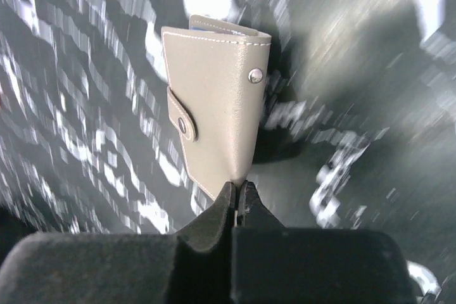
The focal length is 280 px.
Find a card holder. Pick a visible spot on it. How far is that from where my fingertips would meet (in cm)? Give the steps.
Where the fingertips would meet: pixel (239, 187), depth ≈ 14.9 cm
Card holder: pixel (215, 52), depth ≈ 12.2 cm
Forward = object depth − fingertip depth = 12.2 − 14.9 = -2.7 cm
Right of the fingertips ≈ -0.9 cm
Down from the fingertips ≈ -6.3 cm
Distance = √(forward² + right² + down²) = √((-2.7)² + (-0.9)² + (-6.3)²) = 6.9 cm
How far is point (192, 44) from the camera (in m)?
0.133
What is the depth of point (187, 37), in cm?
13.4
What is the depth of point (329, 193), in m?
0.178
